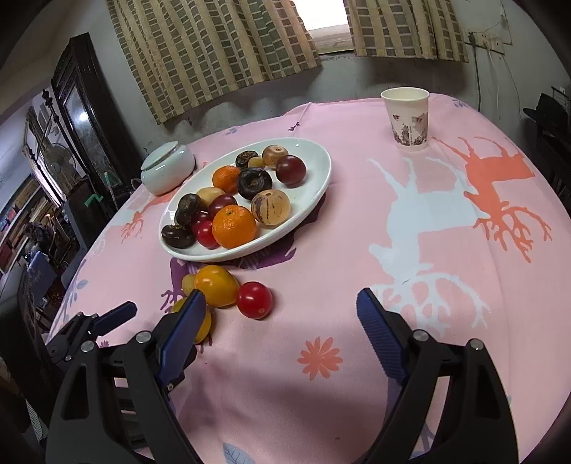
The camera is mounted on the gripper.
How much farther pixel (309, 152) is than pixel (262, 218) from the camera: 3 inches.
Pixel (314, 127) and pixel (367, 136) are 5 inches apart.
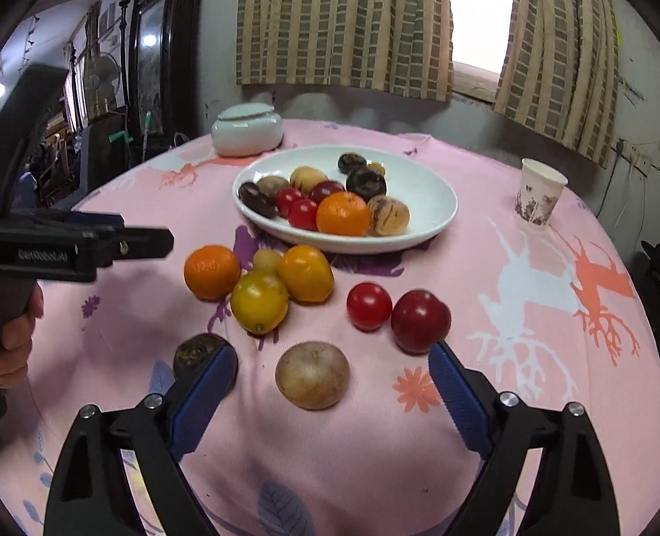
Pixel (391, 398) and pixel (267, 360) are 3 inches apart.
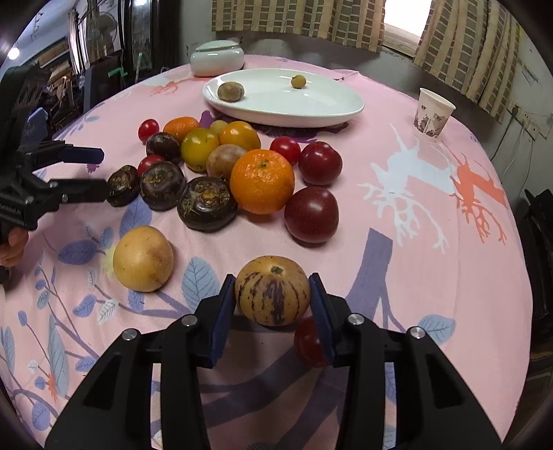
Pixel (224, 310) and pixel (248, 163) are 4 inches apart.
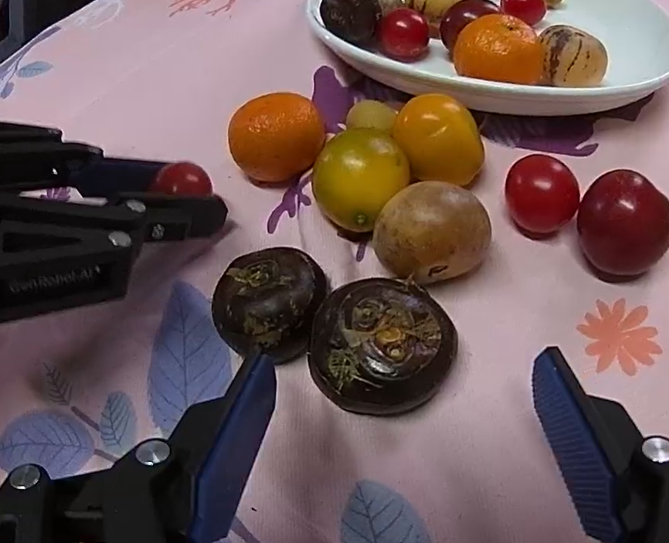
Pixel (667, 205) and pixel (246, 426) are 6 inches apart.
